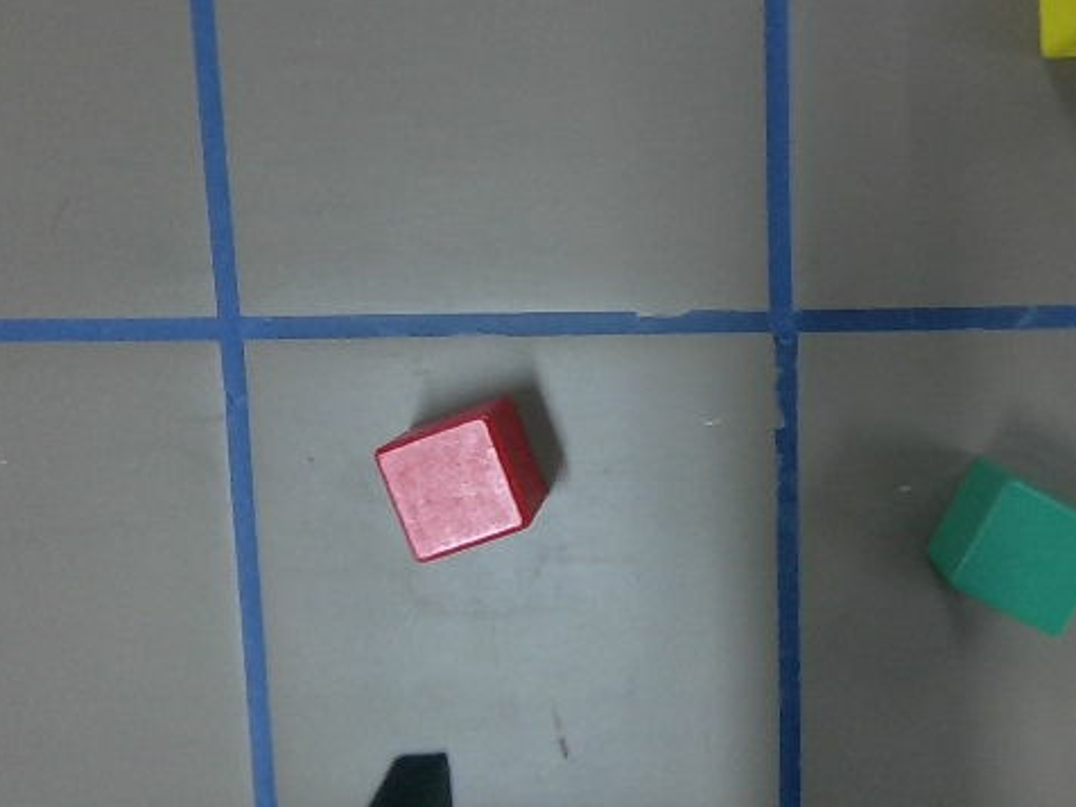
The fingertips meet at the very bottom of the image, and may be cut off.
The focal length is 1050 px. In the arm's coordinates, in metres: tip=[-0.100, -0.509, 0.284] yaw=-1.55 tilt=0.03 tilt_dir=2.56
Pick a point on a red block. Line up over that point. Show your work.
Red block: at (462, 475)
Spot straight below the gripper: (724, 434)
Gap right in the image ~ -0.104 m
Gap up in the image ~ -0.008 m
Image right, in the arm's axes = (cos(yaw), sin(yaw)) = (cos(-1.55), sin(-1.55)) = (0.021, -1.000)
Image up, in the arm's axes = (-sin(yaw), cos(yaw)) = (1.000, 0.021)
Move = gap right * image right + gap up * image up = -0.104 * (0.021, -1.000) + (-0.008) * (1.000, 0.021) = (-0.010, 0.104) m
New position = tip + move = (-0.100, -0.509) + (-0.010, 0.104) = (-0.110, -0.405) m
Length of the move = sqrt((-0.010)**2 + 0.104**2) = 0.104 m
Lined up to begin with (within 0.02 m)? 0.104 >= 0.02, so no
